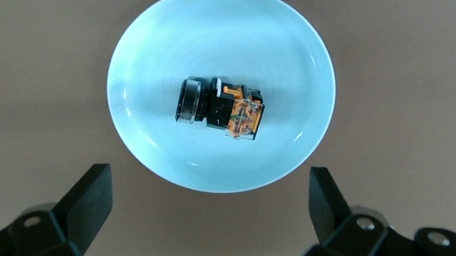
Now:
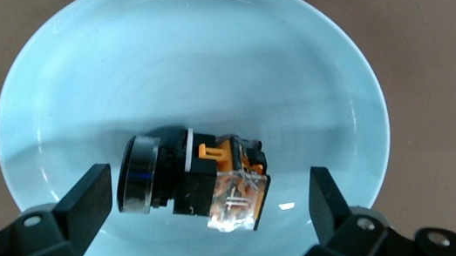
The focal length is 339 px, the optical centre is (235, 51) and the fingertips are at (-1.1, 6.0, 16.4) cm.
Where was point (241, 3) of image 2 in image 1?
[254, 5]
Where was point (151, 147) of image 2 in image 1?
[196, 86]
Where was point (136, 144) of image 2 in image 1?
[187, 84]
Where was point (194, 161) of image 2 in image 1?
[222, 93]
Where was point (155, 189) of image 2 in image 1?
[198, 108]
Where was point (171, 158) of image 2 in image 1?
[208, 92]
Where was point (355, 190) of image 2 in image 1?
[314, 124]
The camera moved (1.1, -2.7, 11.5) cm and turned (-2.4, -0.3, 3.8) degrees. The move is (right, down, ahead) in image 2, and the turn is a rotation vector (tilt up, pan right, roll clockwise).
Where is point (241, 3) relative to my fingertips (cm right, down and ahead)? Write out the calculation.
Match in image 1: (254, 5)
Lens distortion: small
Corrected for the turn = (254, 5) rotated by (2.4, 0.3, -3.8) degrees = (252, -11)
Shift in y = -11 - 3 = -14 px
Pixels from centre = -11 - 51 = -62 px
Depth = (focal length * move down - pixels from centre * move ahead) / shift = (339 * (-2.7) - (-62) * 11.5) / (-14) = (-915.3 - (-713)) / (-14) = -202.3 / (-14) = 14.5 cm
Right of the camera = (x - centre x) * depth / focal length = (241 - 235) * 14.5 / 339 = 0.3 cm
Down from the camera = (y - centre y) * depth / focal length = (3 - 51) * 14.5 / 339 = -2.1 cm
Offset = (right, down, depth) - fingertips = (0.3, -2.1, 14.5) - (-1.1, 6.0, 16.4) = (1.4, -8.1, -1.9) cm
Between the fingers? no
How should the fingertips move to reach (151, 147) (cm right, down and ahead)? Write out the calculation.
Match in image 1: (196, 86)
Lens distortion: small
Corrected for the turn = (196, 86) rotated by (2.4, 0.3, -3.8) degrees = (200, 74)
Shift in y = 74 - 147 = -73 px
Pixels from centre = 74 - 51 = 23 px
Depth = (focal length * move down - pixels from centre * move ahead) / shift = (339 * (-2.7) - 23 * 11.5) / (-73) = (-915.3 - 264.5) / (-73) = -1179.8 / (-73) = 16.2 cm
Right of the camera = (x - centre x) * depth / focal length = (151 - 235) * 16.2 / 339 = -4.0 cm
Down from the camera = (y - centre y) * depth / focal length = (147 - 51) * 16.2 / 339 = 4.6 cm
Offset = (right, down, depth) - fingertips = (-4.0, 4.6, 16.2) - (-1.1, 6.0, 16.4) = (-2.9, -1.4, -0.2) cm
Between the fingers? maybe
